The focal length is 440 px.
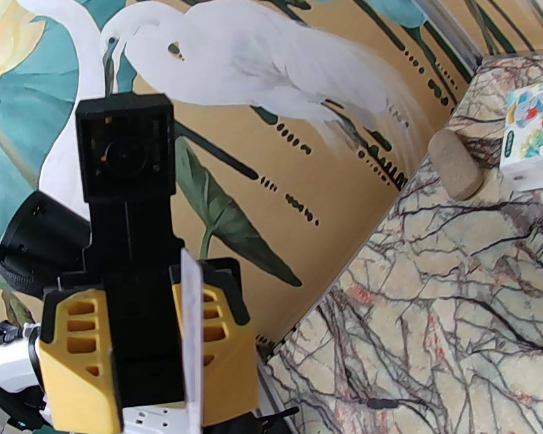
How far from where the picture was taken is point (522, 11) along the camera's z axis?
1.886 feet

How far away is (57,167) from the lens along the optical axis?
24.38 inches

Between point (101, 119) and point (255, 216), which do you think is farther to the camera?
point (255, 216)

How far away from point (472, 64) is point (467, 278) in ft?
1.724

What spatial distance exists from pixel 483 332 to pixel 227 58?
1.797 ft

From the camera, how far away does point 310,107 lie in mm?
724

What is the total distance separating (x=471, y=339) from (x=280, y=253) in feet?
1.309

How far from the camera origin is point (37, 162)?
612 mm

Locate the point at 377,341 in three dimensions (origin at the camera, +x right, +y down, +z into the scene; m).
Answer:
(0.144, 0.162, 0.544)

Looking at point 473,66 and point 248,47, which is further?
point 473,66

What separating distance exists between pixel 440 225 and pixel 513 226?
0.429ft

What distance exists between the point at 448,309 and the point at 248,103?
44.2 centimetres

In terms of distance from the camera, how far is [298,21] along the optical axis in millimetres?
689

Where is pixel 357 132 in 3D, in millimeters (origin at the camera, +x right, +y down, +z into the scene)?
(157, -149, 756)

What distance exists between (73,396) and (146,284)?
0.252 feet

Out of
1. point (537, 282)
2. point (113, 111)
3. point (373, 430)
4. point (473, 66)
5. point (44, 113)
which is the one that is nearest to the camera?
point (113, 111)

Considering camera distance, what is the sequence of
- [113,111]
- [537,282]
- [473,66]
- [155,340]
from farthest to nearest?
[473,66]
[537,282]
[155,340]
[113,111]

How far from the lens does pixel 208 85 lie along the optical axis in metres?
0.668

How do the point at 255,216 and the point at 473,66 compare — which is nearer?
the point at 255,216

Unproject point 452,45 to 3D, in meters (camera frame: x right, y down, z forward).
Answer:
(0.387, -0.346, 0.780)

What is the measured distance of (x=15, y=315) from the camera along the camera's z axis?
0.644m

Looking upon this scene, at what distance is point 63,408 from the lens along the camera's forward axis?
0.399ft

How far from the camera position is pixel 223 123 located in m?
0.687
